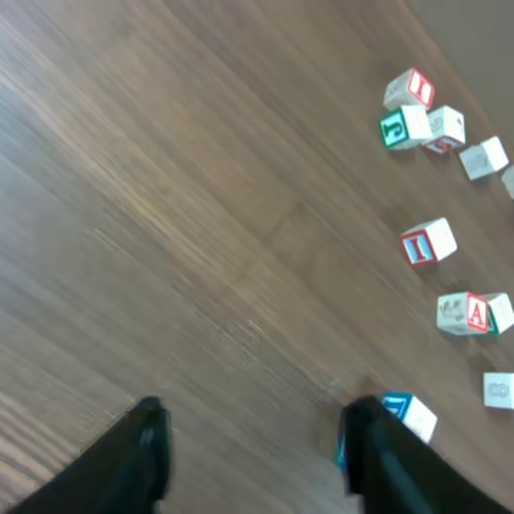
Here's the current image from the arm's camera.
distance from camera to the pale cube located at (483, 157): 45.8 centimetres
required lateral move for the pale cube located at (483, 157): Right
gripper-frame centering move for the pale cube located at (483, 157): 21.7 centimetres right, 4.0 centimetres down
